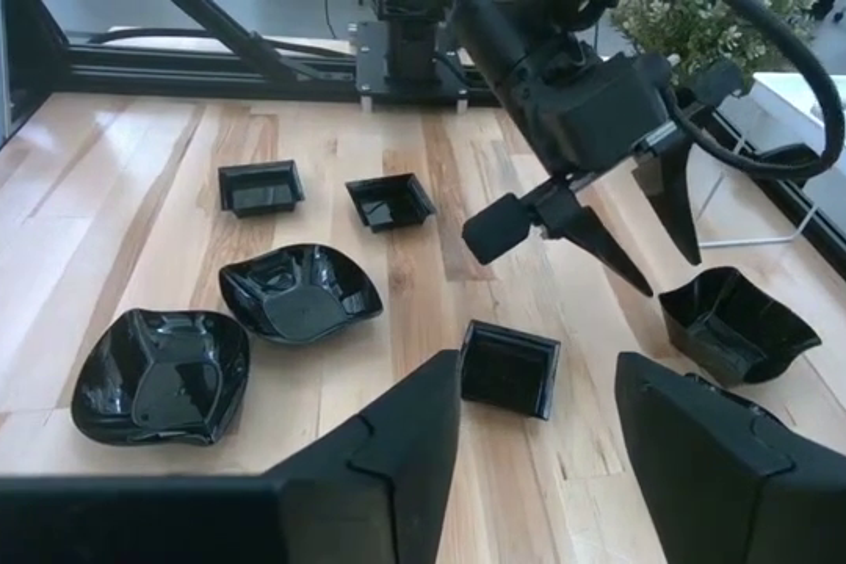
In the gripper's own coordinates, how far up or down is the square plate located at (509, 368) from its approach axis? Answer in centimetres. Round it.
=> Down 11 centimeters
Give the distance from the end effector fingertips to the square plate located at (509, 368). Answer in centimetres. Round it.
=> Approximately 22 centimeters
